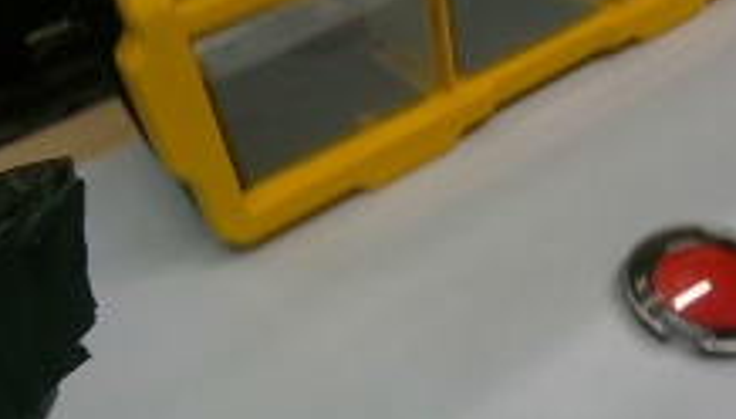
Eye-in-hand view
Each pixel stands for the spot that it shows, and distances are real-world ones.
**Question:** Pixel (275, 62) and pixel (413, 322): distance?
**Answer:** 12.1 cm.

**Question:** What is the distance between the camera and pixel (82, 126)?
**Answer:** 47.1 cm.

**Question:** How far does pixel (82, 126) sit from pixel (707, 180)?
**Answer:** 36.8 cm.

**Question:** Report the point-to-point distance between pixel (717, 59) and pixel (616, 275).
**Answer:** 17.3 cm.

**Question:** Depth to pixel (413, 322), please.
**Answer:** 29.4 cm.

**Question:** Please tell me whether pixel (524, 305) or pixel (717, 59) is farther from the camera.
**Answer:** Pixel (717, 59).

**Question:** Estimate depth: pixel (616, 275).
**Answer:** 29.5 cm.

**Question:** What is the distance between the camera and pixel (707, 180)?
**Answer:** 32.6 cm.

